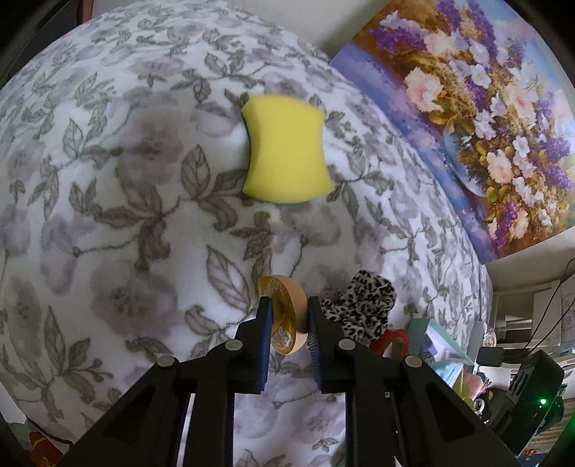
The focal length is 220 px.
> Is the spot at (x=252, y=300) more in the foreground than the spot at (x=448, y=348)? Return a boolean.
true
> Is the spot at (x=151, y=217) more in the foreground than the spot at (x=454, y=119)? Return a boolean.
true
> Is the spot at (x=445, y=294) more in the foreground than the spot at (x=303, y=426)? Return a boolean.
false
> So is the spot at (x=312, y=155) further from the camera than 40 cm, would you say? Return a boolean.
false
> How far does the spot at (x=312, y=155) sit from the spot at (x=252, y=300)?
approximately 13.1 cm
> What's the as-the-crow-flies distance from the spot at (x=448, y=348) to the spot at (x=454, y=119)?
approximately 39.7 cm
